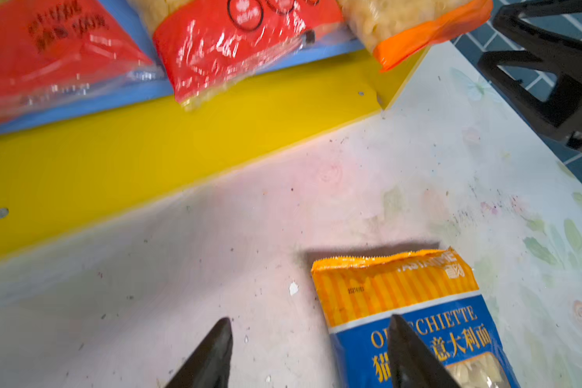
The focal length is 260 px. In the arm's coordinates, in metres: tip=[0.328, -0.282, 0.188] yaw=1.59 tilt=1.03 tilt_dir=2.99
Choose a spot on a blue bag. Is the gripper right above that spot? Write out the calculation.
Blue bag: pixel (461, 333)
Spot straight below the gripper: (254, 339)
Offset right in the picture ≈ 0.187 m
Offset up in the picture ≈ 0.001 m
Picture right, in the arm's axes = (cos(yaw), sin(yaw)) = (cos(1.59), sin(1.59)) = (-0.019, 1.000)
Picture up, in the arm's axes = (-sin(yaw), cos(yaw)) = (-1.000, -0.019)
Move = offset right · picture right + offset up · picture up = 0.187 · (-0.019, 1.000) + 0.001 · (-1.000, -0.019) = (-0.005, 0.187) m
Target = tip + move = (0.328, -0.282) + (-0.005, 0.187) = (0.323, -0.095) m
Length of the move = √((-0.005)² + 0.187²) = 0.187 m
Lined up (within 0.02 m)? 0.187 ≥ 0.02, so no
